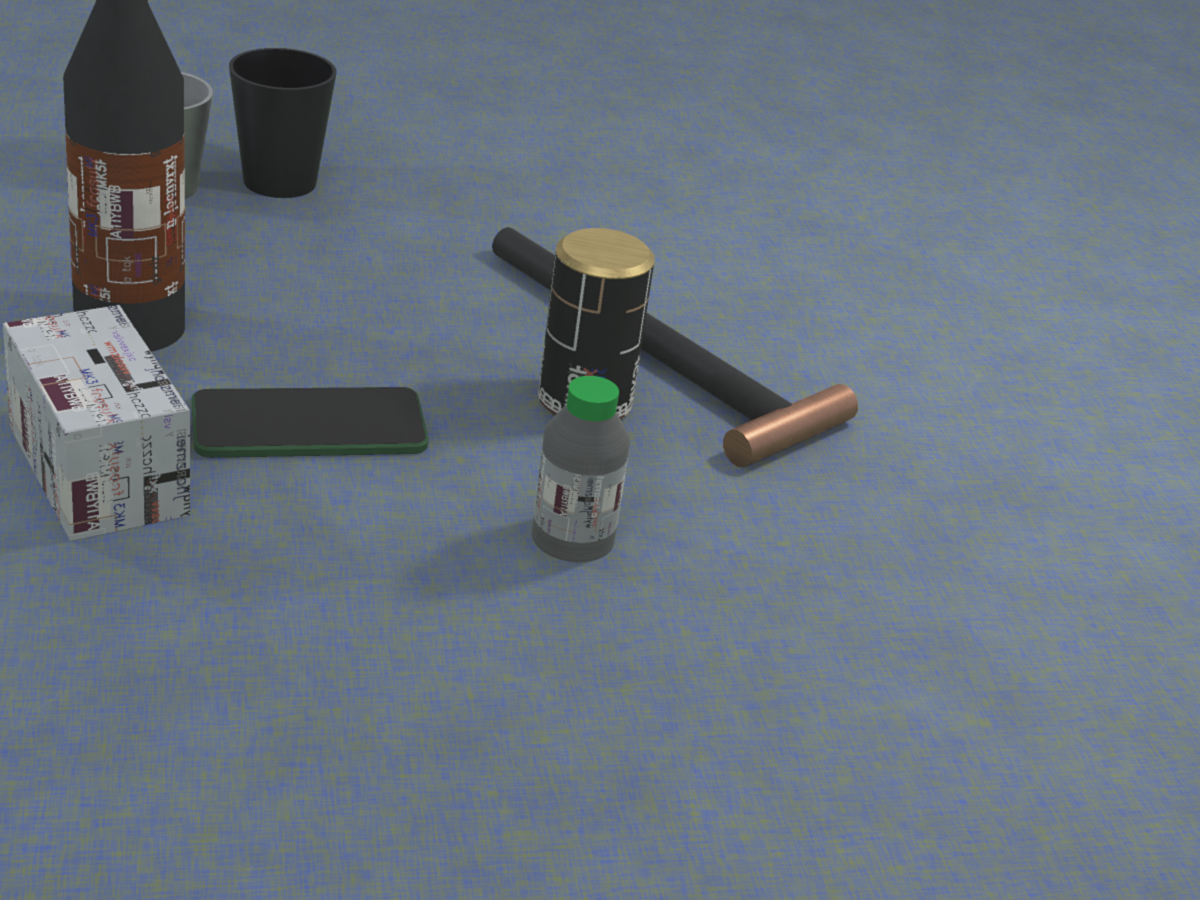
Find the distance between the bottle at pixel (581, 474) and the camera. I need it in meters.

~1.08 meters

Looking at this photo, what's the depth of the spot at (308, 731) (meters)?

~0.96 meters

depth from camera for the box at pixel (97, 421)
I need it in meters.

~1.04 meters

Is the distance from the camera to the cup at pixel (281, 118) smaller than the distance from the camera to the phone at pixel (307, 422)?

no

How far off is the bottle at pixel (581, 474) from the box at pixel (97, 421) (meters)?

~0.28 meters

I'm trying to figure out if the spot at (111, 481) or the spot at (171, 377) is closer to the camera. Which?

the spot at (111, 481)

